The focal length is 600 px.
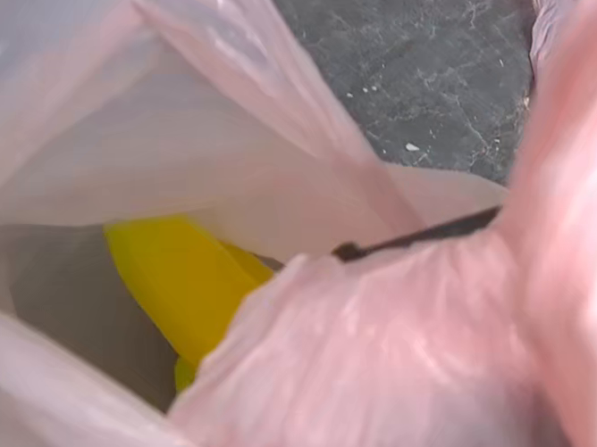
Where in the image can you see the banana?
(181, 285)

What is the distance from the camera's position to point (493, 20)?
0.480 m

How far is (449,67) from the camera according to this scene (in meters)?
0.435

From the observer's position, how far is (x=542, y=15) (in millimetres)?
483

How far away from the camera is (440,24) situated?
0.453 metres

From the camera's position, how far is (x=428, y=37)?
1.446 feet

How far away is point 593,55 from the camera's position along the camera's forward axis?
0.061 m

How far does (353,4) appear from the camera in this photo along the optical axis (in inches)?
17.00

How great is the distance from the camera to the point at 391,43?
0.426 m
